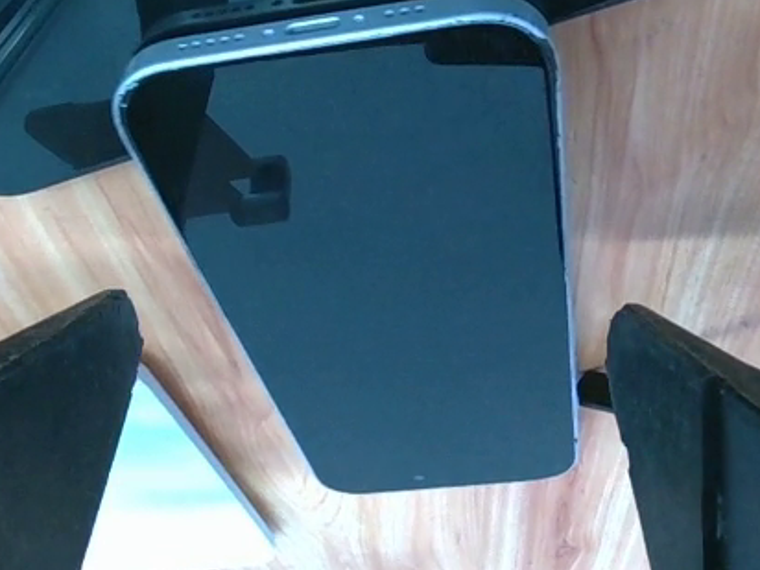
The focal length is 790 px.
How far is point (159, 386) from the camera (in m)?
0.199
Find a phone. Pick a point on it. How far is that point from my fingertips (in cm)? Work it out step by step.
Where the fingertips would meet: pixel (368, 315), depth ~ 14.9 cm
Phone: pixel (340, 135), depth ~ 13.1 cm
Ahead = object depth - fingertip depth = 13.1 - 14.9 = -1.8 cm
Right of the fingertips ~ -0.4 cm
Down from the fingertips ~ -3.2 cm
Straight-line distance = sqrt(ahead**2 + right**2 + down**2) = sqrt((-1.8)**2 + (-0.4)**2 + (-3.2)**2) = 3.7 cm
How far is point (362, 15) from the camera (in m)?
0.118
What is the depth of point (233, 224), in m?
0.144
